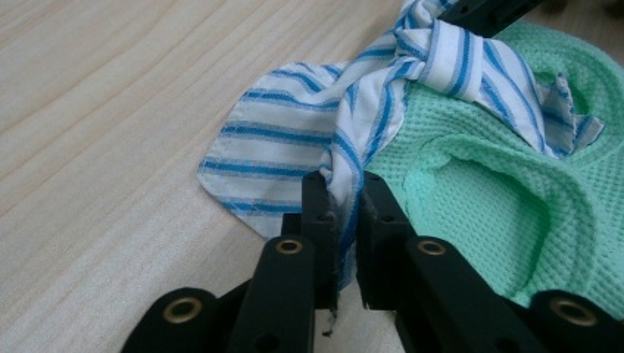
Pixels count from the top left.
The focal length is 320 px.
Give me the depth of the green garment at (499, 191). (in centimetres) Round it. 12 centimetres
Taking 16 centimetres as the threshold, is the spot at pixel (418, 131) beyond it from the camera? nope
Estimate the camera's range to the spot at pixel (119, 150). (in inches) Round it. 5 inches
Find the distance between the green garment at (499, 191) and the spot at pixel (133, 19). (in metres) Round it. 0.17 metres
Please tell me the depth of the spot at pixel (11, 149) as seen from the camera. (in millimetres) 113 millimetres
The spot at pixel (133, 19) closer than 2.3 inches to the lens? nope
